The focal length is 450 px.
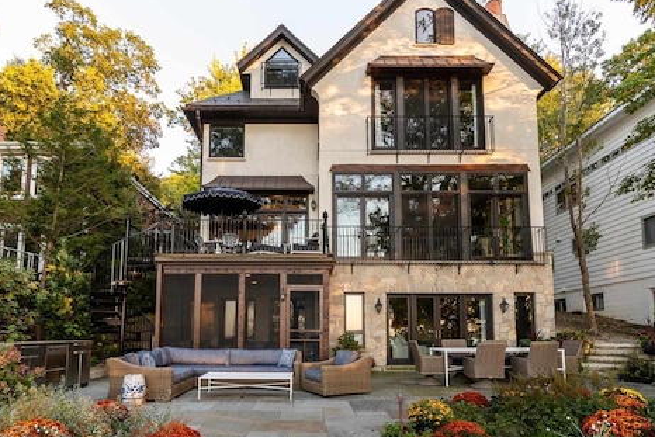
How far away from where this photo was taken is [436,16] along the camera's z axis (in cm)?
1501

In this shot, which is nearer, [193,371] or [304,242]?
[193,371]

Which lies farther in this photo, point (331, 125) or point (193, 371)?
point (331, 125)

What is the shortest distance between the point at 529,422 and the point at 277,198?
35.6 ft

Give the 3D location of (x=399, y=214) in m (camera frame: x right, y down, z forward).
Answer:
(2.17, -0.11, 13.78)

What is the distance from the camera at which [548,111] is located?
62.1 feet

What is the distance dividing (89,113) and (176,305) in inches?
299

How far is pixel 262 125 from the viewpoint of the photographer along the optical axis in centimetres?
1553

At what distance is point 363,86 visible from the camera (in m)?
14.5

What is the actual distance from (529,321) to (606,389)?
7.42 meters

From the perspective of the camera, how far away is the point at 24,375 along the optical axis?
5.51 m

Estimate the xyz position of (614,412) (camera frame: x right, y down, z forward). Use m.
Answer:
(3.01, 2.05, 4.75)

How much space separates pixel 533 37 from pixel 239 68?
437 inches

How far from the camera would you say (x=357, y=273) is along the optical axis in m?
13.0

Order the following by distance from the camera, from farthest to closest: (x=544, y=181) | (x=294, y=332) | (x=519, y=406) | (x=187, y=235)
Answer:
(x=544, y=181) → (x=187, y=235) → (x=294, y=332) → (x=519, y=406)

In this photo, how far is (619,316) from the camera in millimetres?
16828

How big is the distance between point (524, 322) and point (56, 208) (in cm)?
1357

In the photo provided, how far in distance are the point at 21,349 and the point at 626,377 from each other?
12.8 metres

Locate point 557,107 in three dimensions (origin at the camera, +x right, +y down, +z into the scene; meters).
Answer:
(8.35, -4.02, 17.13)

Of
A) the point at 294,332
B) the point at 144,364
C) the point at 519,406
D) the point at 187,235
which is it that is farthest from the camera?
the point at 187,235

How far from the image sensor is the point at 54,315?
1031 centimetres

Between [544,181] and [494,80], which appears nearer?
[494,80]

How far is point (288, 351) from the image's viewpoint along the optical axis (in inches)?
384
